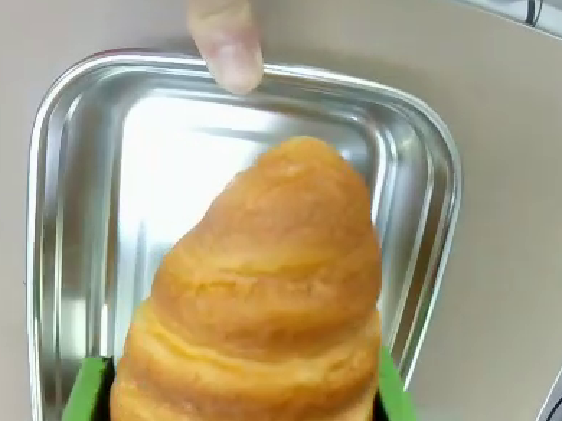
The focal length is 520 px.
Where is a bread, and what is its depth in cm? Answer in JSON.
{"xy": [242, 398], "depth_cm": 9.7}
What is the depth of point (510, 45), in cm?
17.5
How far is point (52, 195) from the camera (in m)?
0.16
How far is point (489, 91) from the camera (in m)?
0.18
